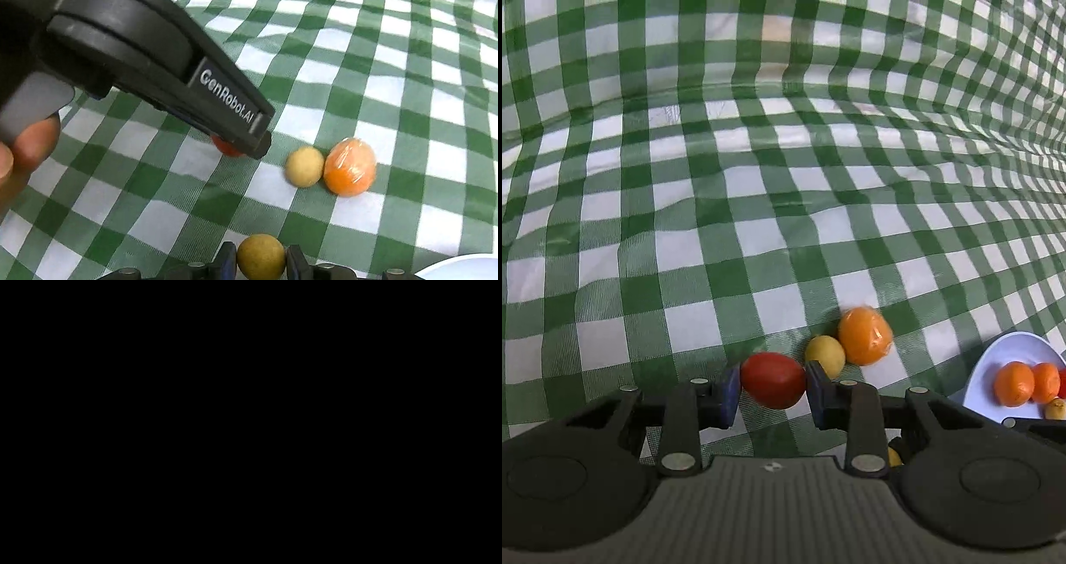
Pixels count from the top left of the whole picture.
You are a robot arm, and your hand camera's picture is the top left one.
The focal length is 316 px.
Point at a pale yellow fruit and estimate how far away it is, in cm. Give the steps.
Pixel: (305, 166)
Edges: (304, 146), (304, 187)
Size in the image = 187 - 146 = 41 px
True size ≈ 2.9 cm
Distance = focal length · true size / size in the image = 316 · 2.9 / 41 = 22.4 cm
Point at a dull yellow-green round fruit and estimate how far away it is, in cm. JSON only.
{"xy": [260, 258], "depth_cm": 13.6}
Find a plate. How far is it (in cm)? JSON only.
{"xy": [476, 274], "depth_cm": 15.9}
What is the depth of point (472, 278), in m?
0.16
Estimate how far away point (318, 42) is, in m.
0.30
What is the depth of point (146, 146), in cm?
24.5
